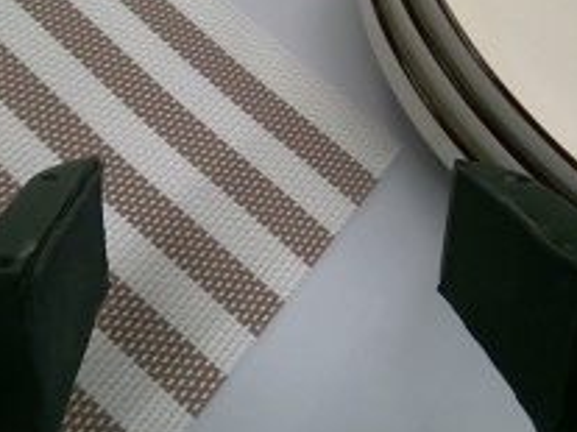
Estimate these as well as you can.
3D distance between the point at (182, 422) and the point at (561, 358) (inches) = 3.2
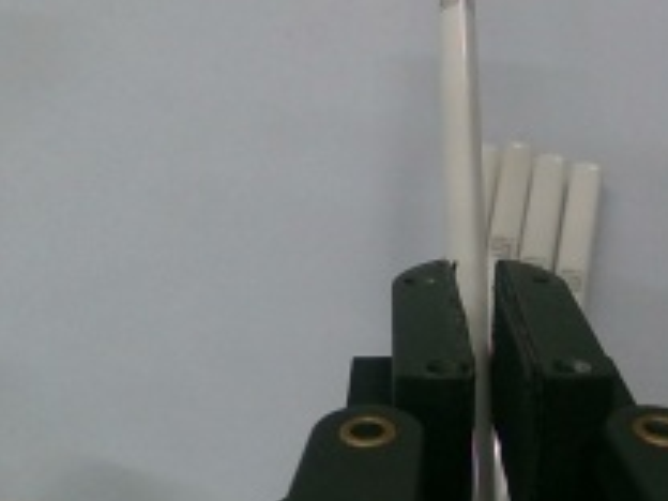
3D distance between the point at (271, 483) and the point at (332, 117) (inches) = 3.9
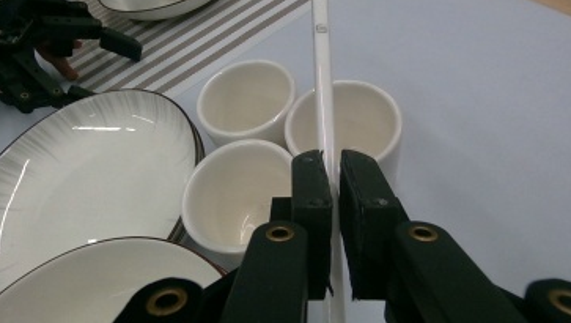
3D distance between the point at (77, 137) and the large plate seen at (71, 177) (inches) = 1.3
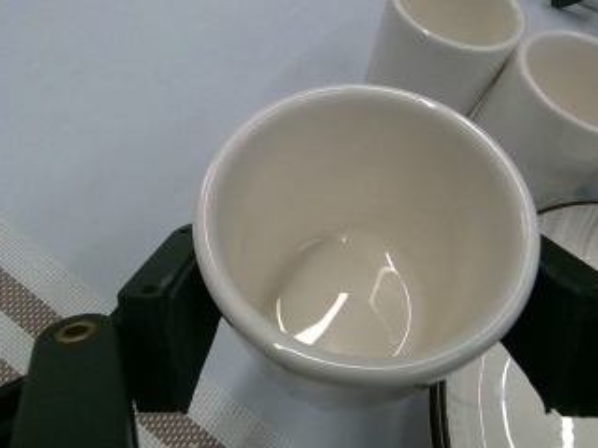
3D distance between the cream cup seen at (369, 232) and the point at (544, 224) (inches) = 3.6
